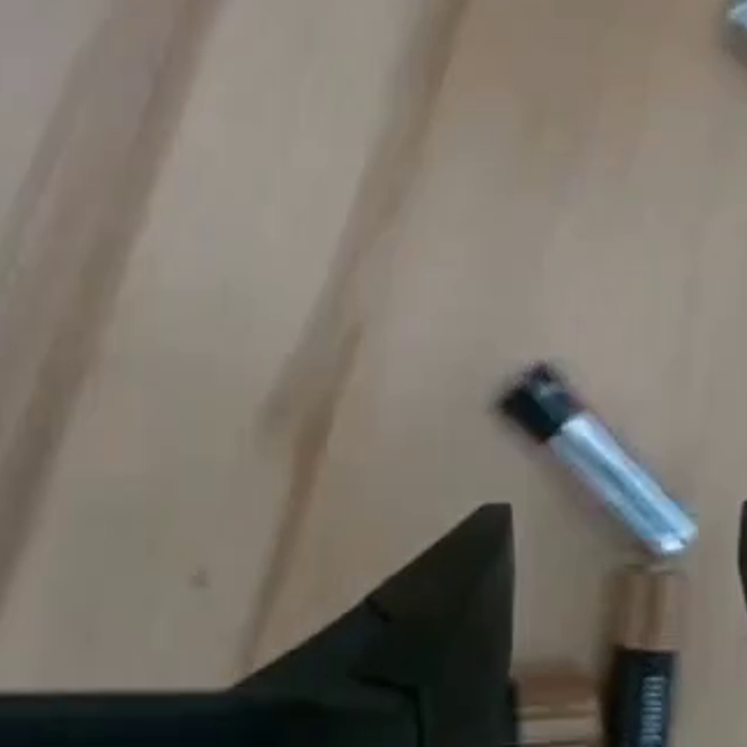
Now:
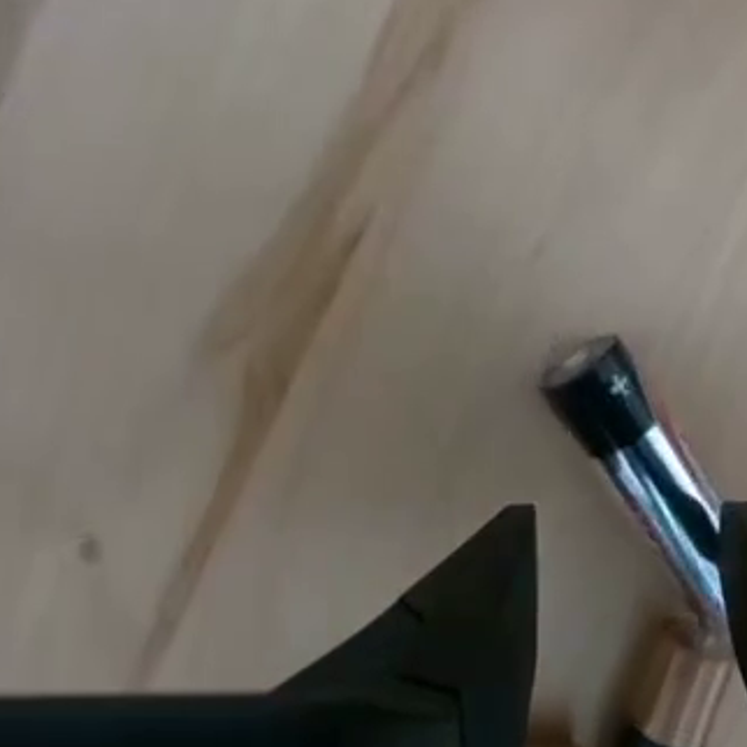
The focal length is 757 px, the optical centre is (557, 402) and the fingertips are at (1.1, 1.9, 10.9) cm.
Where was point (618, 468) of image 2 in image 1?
[556, 449]
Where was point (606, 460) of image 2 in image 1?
[548, 445]
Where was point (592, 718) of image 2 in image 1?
[589, 658]
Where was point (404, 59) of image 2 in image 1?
[373, 212]
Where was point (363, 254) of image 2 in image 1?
[366, 339]
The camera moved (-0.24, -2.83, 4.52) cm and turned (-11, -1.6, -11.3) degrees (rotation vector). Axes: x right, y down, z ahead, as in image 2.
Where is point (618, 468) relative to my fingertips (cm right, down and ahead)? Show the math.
In image 1: (556, 449)
Lens distortion: small
Without the rotation = (556, 449) rotated by (11, 1.6, 11.3) degrees = (582, 305)
Disparity in y = 305 - 468 = -163 px
Pixels from centre = 305 - 402 = -97 px
Depth = (focal length * move down - pixels from centre * move ahead) / disparity = (757 * (-2.83) - (-97) * 4.52) / (-163) = (-2142.31 - (-438.44)) / (-163) = -1703.87 / (-163) = 10.5 cm
Right of the camera = (x - centre x) * depth / focal length = (618 - 557) * 10.5 / 757 = 0.8 cm
Down from the camera = (y - centre y) * depth / focal length = (468 - 402) * 10.5 / 757 = 0.9 cm
From the fingertips = (right, down, depth) - fingertips = (0.8, 0.9, 10.5) - (1.1, 1.9, 10.9) = (-0.3, -1.0, -0.4) cm
Between the fingers? maybe
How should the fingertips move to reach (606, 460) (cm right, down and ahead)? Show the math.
In image 1: (548, 445)
Lens distortion: small
Without the rotation = (548, 445) rotated by (11, 1.6, 11.3) degrees = (575, 299)
Disparity in y = 299 - 460 = -161 px
Pixels from centre = 299 - 402 = -103 px
Depth = (focal length * move down - pixels from centre * move ahead) / disparity = (757 * (-2.83) - (-103) * 4.52) / (-161) = (-2142.31 - (-465.56)) / (-161) = -1676.75 / (-161) = 10.4 cm
Right of the camera = (x - centre x) * depth / focal length = (606 - 557) * 10.4 / 757 = 0.7 cm
Down from the camera = (y - centre y) * depth / focal length = (460 - 402) * 10.4 / 757 = 0.8 cm
From the fingertips = (right, down, depth) - fingertips = (0.7, 0.8, 10.4) - (1.1, 1.9, 10.9) = (-0.4, -1.1, -0.5) cm
Between the fingers? maybe
